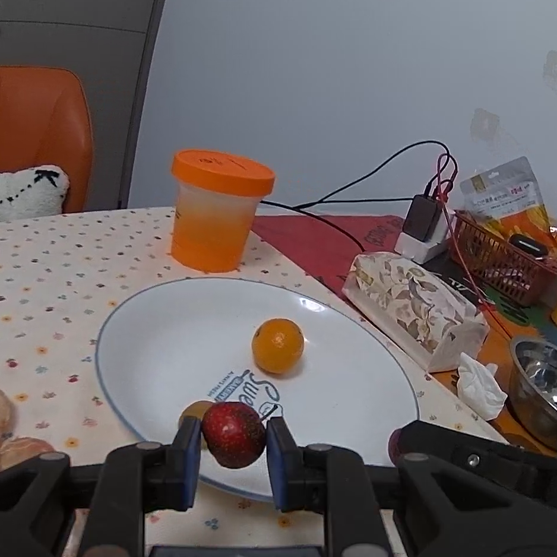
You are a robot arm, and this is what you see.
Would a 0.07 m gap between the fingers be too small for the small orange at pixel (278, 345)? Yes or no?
No.

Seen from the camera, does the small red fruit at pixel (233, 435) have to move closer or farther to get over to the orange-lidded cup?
farther

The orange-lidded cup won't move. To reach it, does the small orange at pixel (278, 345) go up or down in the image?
up

